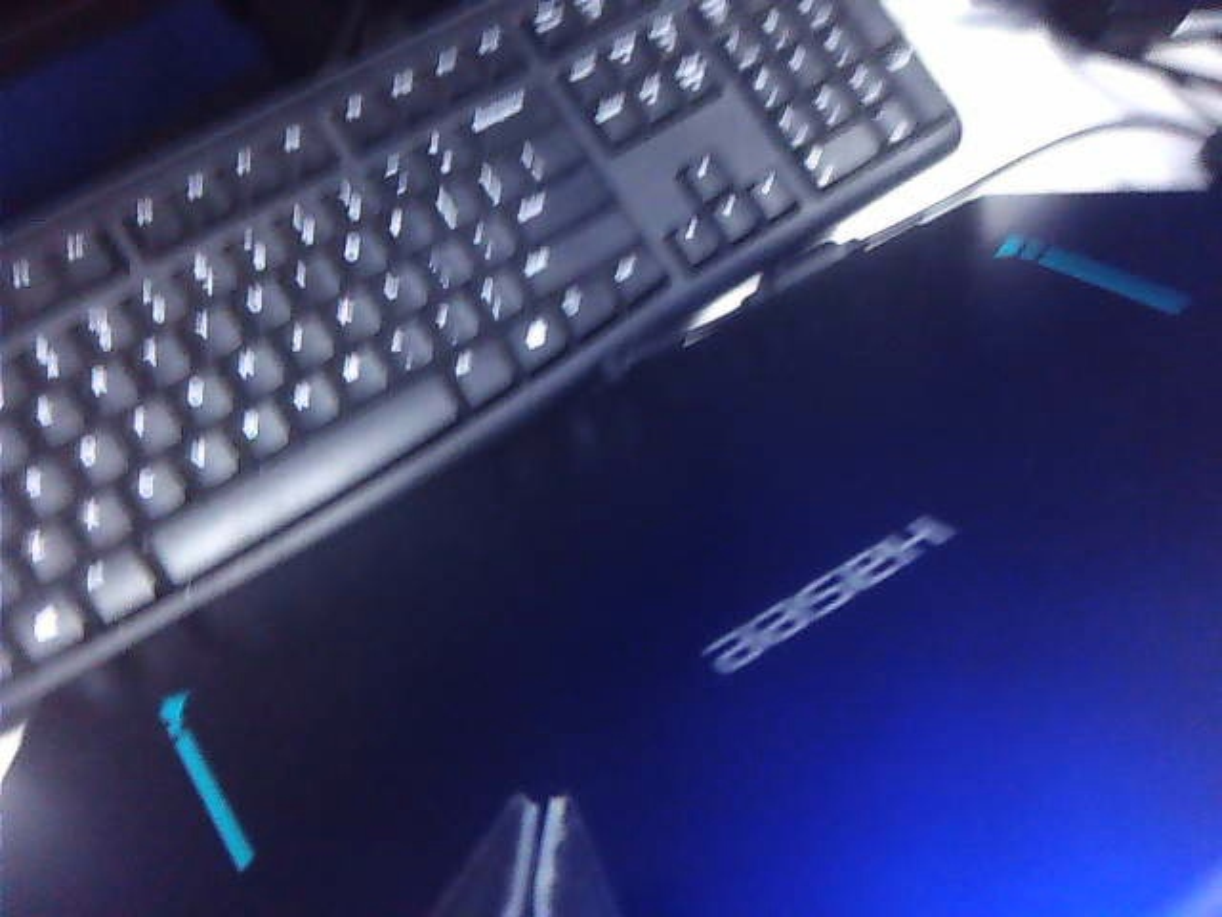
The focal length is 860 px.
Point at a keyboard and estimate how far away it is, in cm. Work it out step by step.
Location: (294, 314)
Endpoints: (292, 92), (492, 436)
Span in the image = √((492 − 292)² + (436 − 92)²) = 398 px
Real span ≈ 14.6 cm
Depth = focal length × real span / span in the image = 860 × 14.6 / 398 = 31.5 cm
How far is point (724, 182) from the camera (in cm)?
34.2
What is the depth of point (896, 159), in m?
0.357
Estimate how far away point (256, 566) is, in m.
0.284
